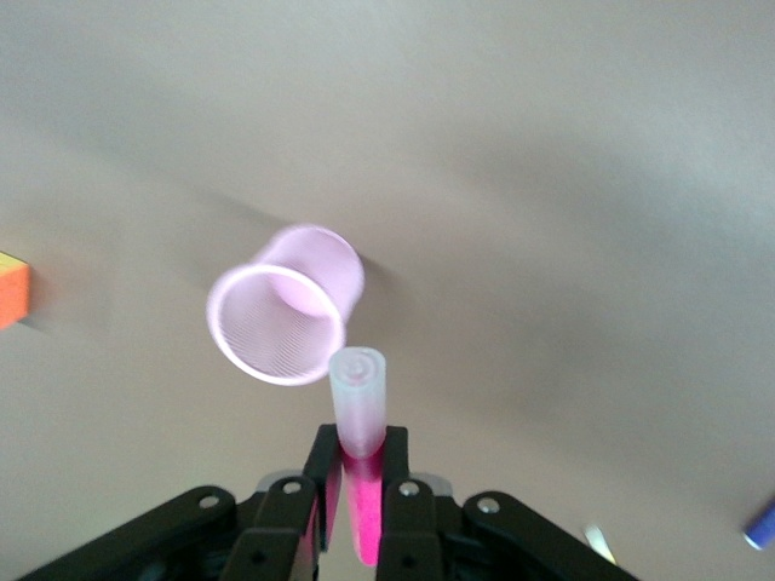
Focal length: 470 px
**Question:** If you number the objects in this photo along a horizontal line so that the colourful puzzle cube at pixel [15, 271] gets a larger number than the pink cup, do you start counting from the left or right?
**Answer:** right

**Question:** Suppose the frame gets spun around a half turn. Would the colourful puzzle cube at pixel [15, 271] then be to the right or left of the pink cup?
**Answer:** right

